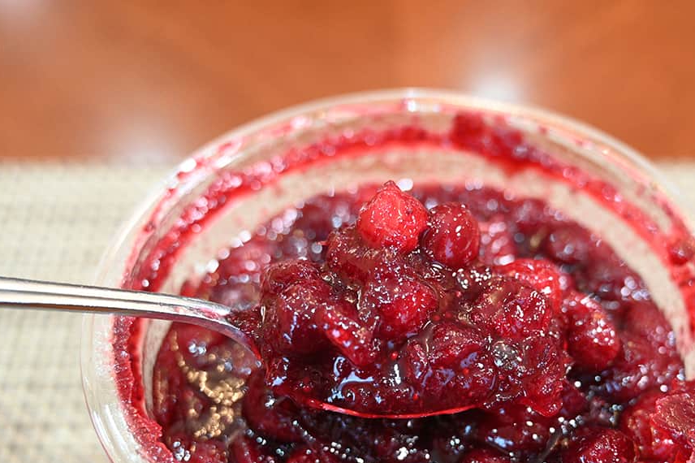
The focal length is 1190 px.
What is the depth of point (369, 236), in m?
0.192
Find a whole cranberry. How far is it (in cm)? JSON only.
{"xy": [451, 365], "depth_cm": 18.5}
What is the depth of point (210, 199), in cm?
23.5
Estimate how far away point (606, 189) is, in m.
0.238
